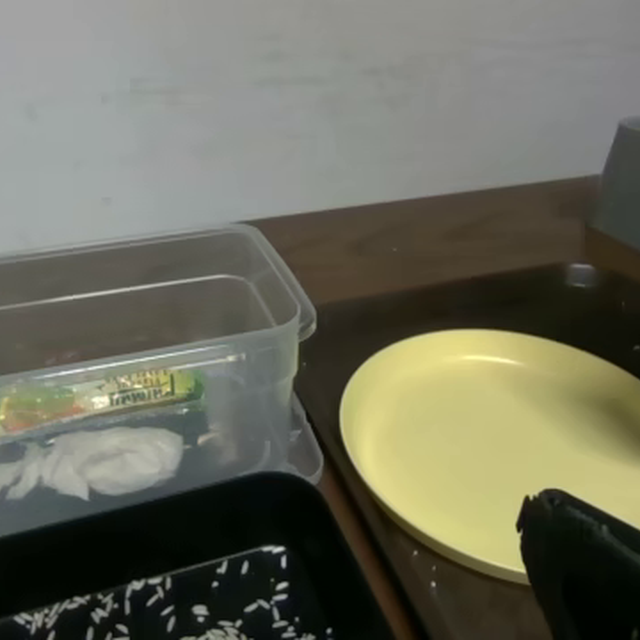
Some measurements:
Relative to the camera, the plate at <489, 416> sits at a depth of 34.3 centimeters.
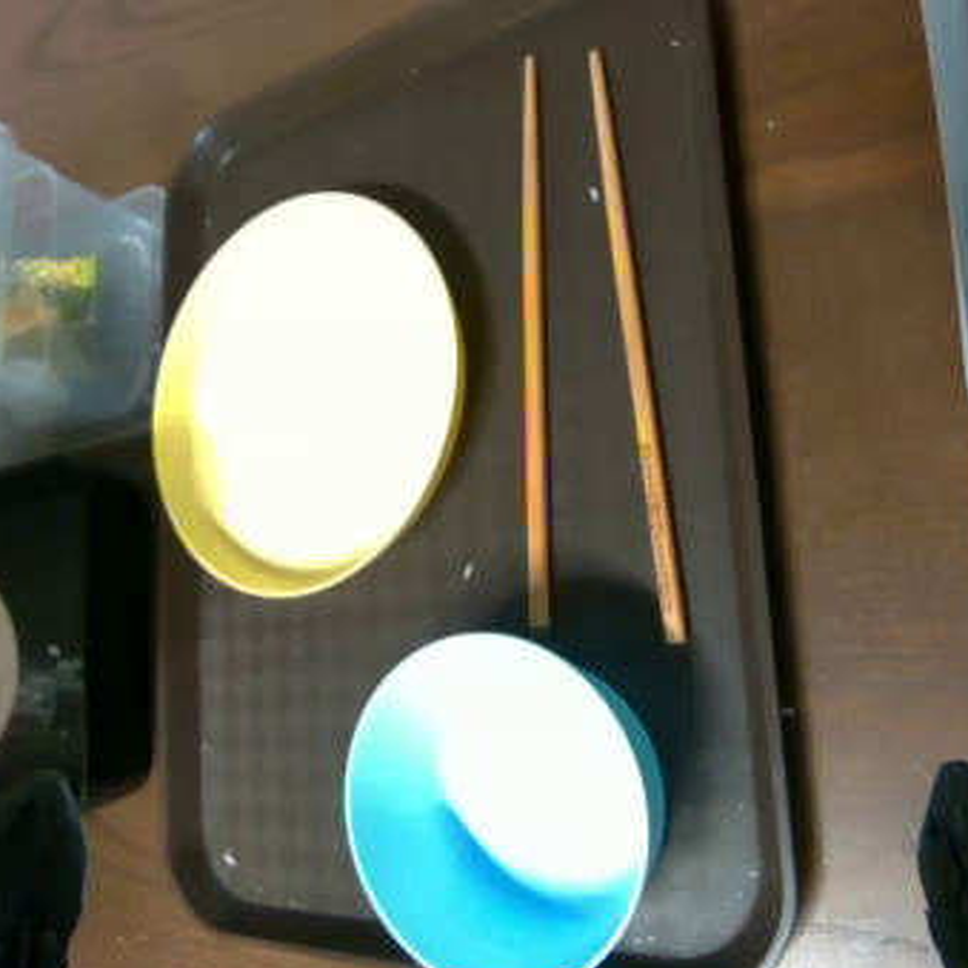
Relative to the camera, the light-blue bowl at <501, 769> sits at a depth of 35.9 centimeters.
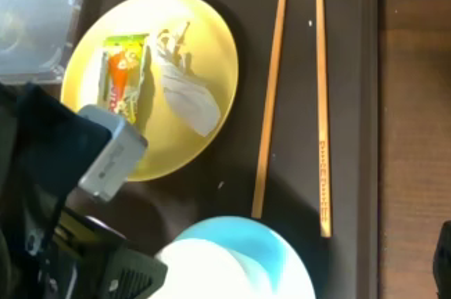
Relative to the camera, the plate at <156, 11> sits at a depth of 44.5 centimeters.
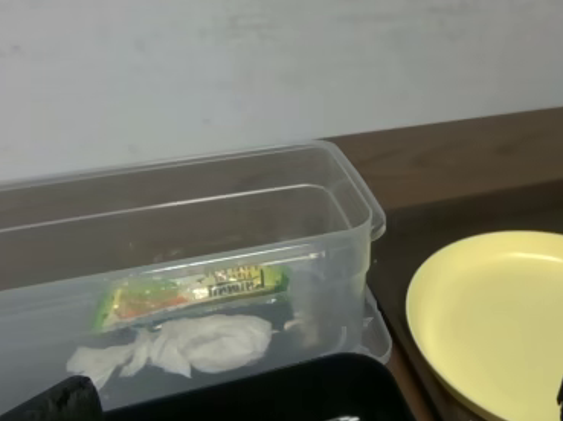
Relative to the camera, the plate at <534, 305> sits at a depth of 34.3 centimeters.
